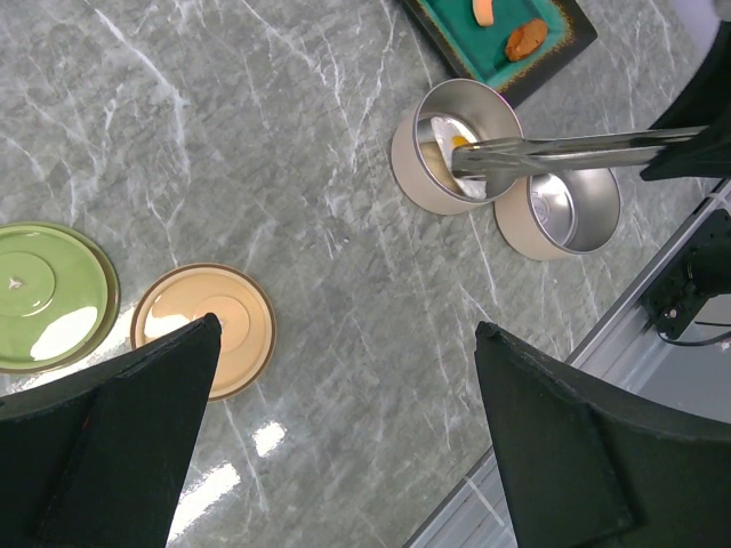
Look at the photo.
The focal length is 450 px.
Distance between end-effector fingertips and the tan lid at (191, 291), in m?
0.255 m.
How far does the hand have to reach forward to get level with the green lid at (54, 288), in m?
0.120 m.
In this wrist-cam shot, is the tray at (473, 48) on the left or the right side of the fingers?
Right.
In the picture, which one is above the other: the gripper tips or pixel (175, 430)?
The gripper tips.
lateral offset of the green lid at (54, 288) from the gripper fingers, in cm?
22.7 cm left.
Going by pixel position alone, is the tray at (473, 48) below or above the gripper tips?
Above.
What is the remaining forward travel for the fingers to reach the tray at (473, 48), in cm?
41.4 cm.
